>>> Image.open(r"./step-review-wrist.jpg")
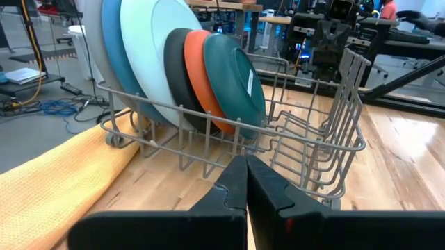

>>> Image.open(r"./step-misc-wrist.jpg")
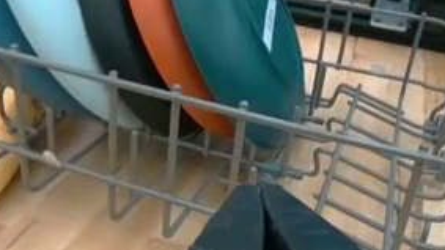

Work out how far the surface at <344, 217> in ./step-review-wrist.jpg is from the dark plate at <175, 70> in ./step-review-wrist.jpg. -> ~11.8 inches
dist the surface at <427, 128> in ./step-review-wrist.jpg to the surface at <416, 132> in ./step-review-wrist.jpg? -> ~2.2 inches
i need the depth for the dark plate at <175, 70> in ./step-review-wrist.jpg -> ~12.1 inches
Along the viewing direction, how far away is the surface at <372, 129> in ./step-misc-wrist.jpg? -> ~18.8 inches
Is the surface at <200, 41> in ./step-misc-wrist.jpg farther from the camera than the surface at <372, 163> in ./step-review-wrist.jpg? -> no
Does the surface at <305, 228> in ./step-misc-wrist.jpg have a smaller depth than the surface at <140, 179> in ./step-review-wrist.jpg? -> yes
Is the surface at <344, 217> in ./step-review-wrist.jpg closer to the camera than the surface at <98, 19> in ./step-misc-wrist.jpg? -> yes
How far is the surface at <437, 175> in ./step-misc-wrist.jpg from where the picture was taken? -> ~16.3 inches
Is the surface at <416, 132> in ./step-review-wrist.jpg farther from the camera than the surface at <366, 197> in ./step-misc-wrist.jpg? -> yes
